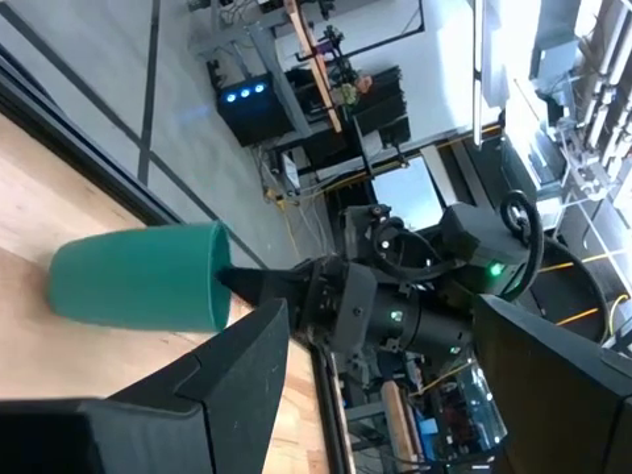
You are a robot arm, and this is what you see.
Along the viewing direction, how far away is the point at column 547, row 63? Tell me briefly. 3852 millimeters or so.
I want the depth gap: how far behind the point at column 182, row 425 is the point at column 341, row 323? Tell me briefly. The point at column 341, row 323 is farther by 211 millimeters.
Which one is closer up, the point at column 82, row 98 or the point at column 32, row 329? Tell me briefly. The point at column 32, row 329, it seems.
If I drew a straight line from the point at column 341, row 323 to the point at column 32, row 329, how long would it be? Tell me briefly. I get 190 millimeters.
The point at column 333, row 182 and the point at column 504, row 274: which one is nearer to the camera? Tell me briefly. Should be the point at column 504, row 274.
